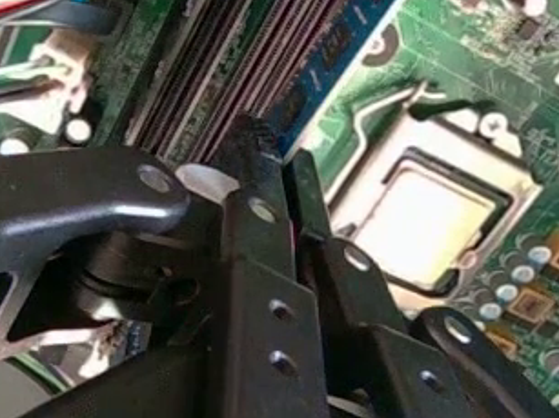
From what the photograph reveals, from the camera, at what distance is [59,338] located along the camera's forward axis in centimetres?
10.9

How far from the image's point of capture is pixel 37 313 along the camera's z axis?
0.106 metres

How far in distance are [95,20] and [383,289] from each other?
7.8cm

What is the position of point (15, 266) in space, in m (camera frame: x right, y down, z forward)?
(-0.035, 0.008, 0.092)

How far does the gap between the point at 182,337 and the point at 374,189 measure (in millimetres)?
109

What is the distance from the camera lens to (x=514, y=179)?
0.199 meters

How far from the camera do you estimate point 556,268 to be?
8.59 inches

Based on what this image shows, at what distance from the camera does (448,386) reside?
0.099 m

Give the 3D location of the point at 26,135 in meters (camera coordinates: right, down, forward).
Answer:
(-0.066, -0.019, 0.182)

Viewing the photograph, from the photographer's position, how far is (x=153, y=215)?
110mm

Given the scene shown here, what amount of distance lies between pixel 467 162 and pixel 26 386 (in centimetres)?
16.4

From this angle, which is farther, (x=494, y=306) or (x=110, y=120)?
(x=494, y=306)

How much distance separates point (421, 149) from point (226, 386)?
128mm

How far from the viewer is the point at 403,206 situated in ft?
0.656

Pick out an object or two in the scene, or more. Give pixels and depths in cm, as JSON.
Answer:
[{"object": "CPU socket", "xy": [417, 222], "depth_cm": 20.3}, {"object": "thin dark green-blue memory stick", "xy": [376, 9], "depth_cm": 15.7}]

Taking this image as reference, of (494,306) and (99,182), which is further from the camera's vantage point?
(494,306)

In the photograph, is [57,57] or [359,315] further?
[57,57]

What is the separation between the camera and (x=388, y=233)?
20.4 cm
